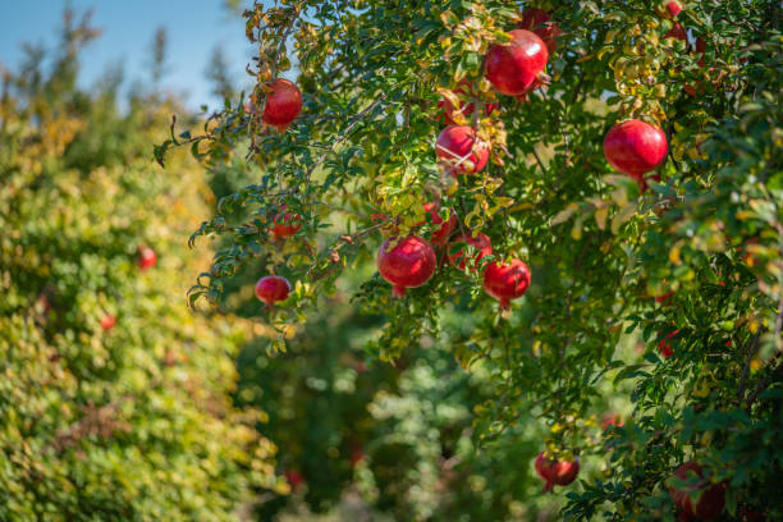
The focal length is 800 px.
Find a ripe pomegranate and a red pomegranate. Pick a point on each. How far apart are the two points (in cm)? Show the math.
Ripe pomegranate: at (635, 149), depth ≈ 112.3 cm
Red pomegranate: at (517, 63), depth ≈ 110.8 cm
Gap across the image ≈ 20.4 cm
Depth gap = 112.3 − 110.8 = 1.5 cm
Straight-line distance = √(gap across the image² + depth gap²) = √(20.4² + 1.5²) = 20.5 cm
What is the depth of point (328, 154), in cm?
133.3
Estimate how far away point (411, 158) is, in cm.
119.6
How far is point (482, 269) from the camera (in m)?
1.277
